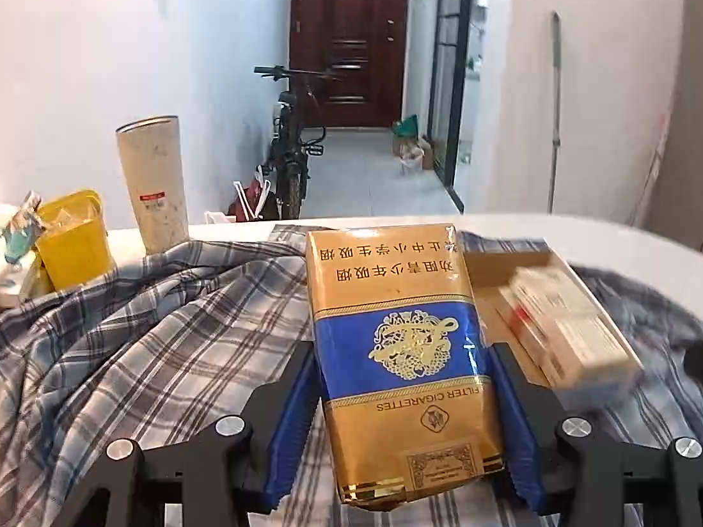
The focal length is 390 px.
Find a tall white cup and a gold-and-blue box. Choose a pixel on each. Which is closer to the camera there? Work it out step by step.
Tall white cup: pixel (149, 144), depth ≈ 36.8 cm
Gold-and-blue box: pixel (409, 398), depth ≈ 9.6 cm
Depths: 9.6 < 36.8
Answer: gold-and-blue box
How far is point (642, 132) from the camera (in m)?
1.60
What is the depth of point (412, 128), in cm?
330.1
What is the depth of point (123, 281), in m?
0.30
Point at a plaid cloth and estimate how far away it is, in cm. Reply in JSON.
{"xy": [164, 346], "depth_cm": 29.3}
